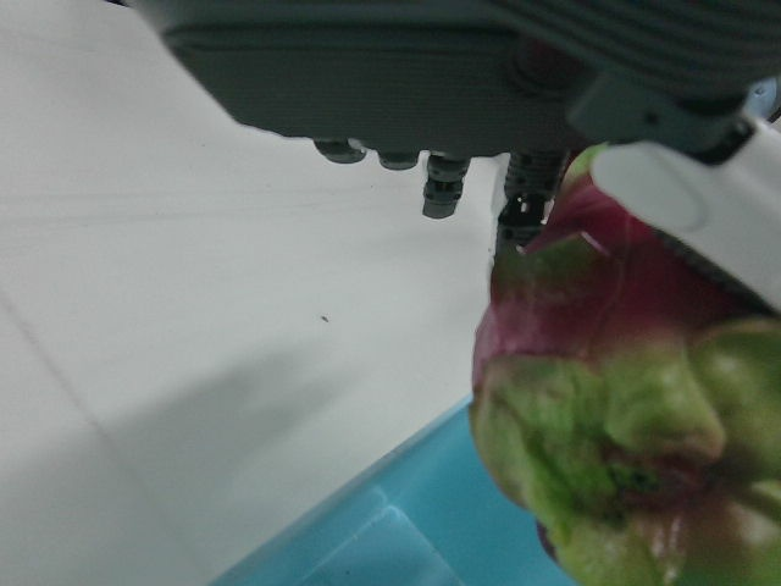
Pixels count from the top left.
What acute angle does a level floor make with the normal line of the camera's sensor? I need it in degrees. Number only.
28
